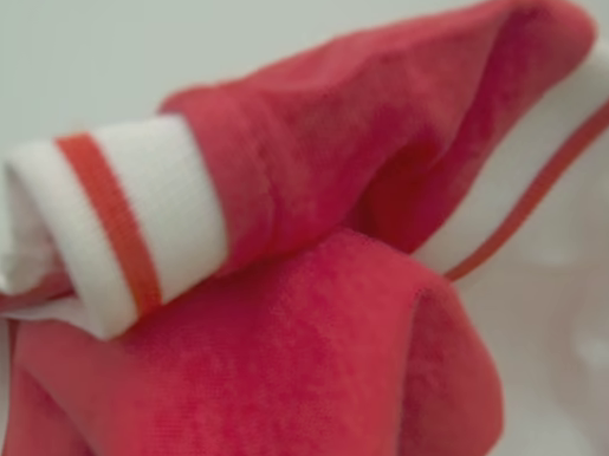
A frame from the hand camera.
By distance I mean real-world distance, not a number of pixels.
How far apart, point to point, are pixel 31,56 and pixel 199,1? 17.3 centimeters
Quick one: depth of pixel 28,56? 58.0 centimeters
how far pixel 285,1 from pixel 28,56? 25.6 centimeters
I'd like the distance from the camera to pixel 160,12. 59.0 centimeters
